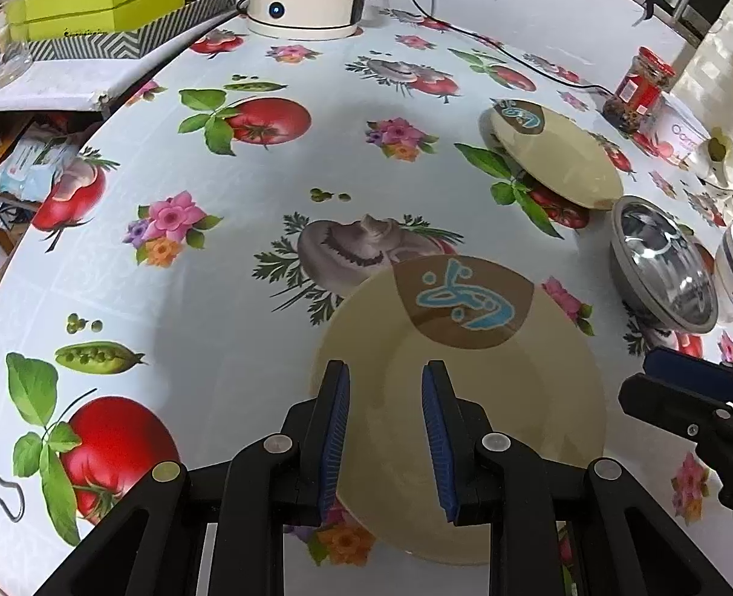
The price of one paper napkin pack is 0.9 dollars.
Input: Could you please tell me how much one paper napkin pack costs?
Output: 0.9 dollars
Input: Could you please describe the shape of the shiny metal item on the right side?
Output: It is a round, hollow bowl shape.
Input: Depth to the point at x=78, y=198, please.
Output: 18.9 cm.
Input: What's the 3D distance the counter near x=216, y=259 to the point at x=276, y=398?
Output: 8.2 cm.
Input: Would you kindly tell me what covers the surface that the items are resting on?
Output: It is covered with a light tablecloth printed with vegetables and flowers.
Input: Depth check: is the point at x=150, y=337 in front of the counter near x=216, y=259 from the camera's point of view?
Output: Yes.
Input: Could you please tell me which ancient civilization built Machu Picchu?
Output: The Inca
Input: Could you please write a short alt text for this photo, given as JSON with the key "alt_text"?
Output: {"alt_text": "A black robotic gripper reaching over a beige plate on a tablecloth printed with tomatoes, mushrooms and flowers"}
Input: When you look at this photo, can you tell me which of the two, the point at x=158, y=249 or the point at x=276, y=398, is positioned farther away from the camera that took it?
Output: The point at x=158, y=249.
